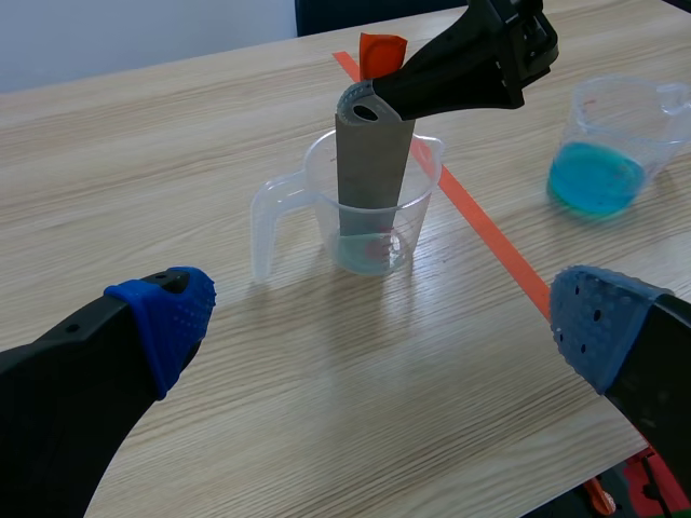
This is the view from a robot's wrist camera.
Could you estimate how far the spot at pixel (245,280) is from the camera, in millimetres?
350
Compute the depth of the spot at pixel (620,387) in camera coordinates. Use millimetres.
86
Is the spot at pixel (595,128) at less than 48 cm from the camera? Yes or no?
Yes
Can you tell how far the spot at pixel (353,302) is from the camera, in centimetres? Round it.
33
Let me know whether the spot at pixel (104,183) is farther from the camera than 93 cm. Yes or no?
No
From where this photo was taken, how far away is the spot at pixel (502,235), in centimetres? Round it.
37
